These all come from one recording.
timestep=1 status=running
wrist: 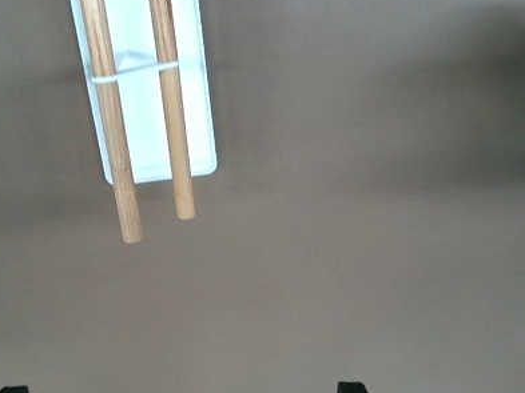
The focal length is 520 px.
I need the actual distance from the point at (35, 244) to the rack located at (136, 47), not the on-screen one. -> Approximately 21.7 cm.
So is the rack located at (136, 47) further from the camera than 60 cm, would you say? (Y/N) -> N
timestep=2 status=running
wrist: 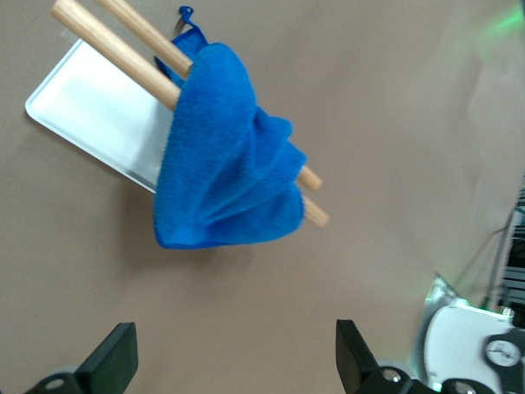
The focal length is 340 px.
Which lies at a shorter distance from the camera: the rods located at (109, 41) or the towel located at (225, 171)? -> The rods, I think.
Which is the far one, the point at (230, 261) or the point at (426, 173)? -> The point at (426, 173), I'd say.
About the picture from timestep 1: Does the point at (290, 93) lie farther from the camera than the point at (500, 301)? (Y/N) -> N
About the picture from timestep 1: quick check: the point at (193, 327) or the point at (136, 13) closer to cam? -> Looks like the point at (136, 13).
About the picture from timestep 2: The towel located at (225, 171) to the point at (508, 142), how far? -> Somewhere around 88.3 cm.
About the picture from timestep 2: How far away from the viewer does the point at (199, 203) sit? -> 25.0 cm, roughly.
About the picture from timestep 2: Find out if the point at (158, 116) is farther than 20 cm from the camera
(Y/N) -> Y
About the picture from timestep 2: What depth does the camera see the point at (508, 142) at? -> I'd say 83.8 cm.
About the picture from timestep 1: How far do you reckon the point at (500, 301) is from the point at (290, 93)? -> That's roughly 35.1 cm.
